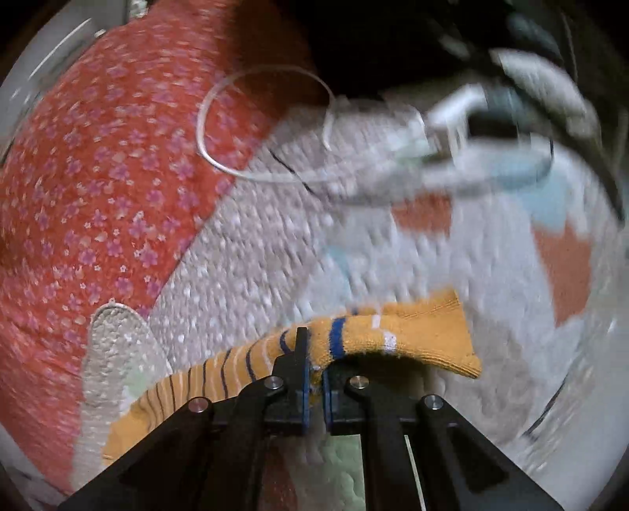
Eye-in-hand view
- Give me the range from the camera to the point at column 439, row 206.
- 20.0 cm.
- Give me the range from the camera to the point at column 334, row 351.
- 10.1 cm.
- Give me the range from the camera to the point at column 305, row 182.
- 31.8 cm.
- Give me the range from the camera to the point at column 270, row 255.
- 29.2 cm.
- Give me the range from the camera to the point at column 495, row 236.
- 16.0 cm.
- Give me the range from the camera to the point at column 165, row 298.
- 34.2 cm.
